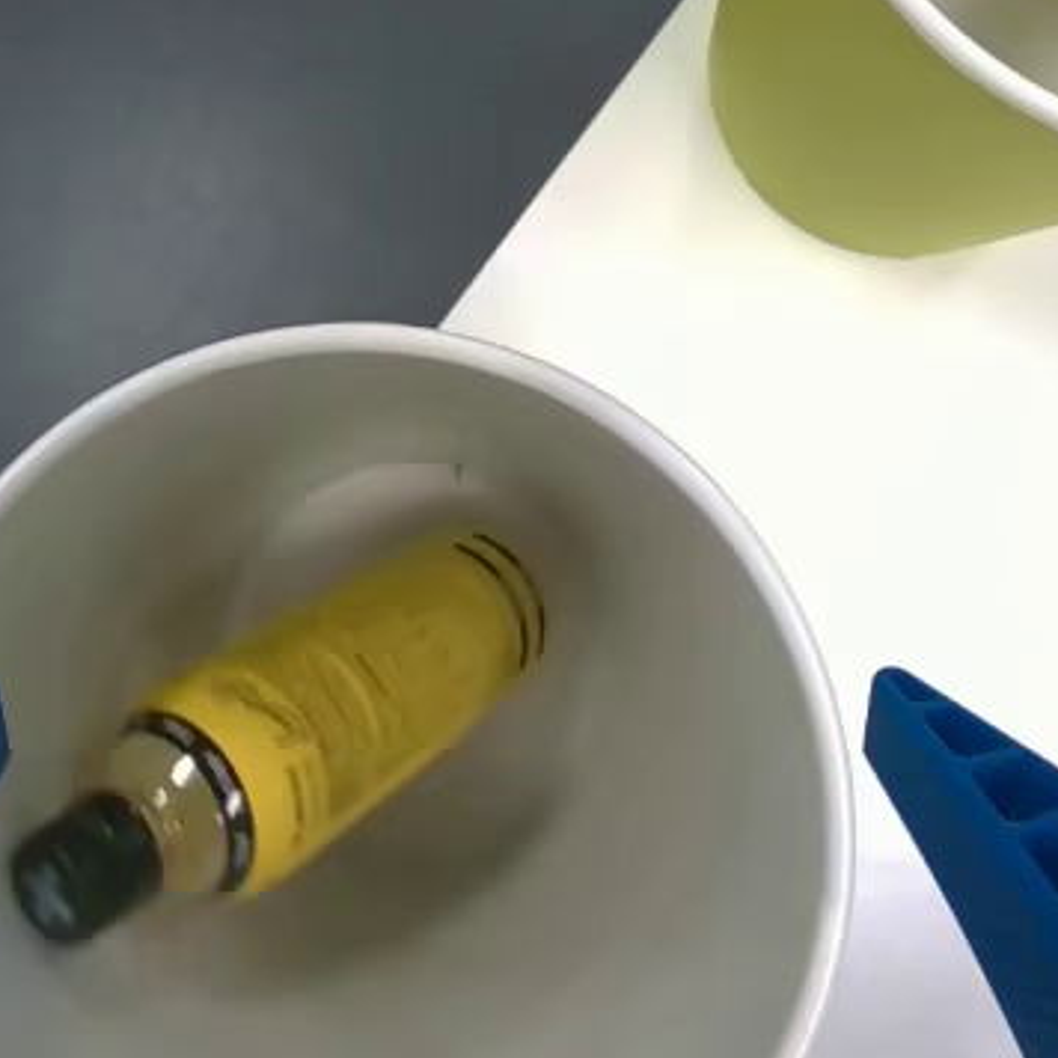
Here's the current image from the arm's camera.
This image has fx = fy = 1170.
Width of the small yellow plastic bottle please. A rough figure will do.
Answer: about 0.06 meters
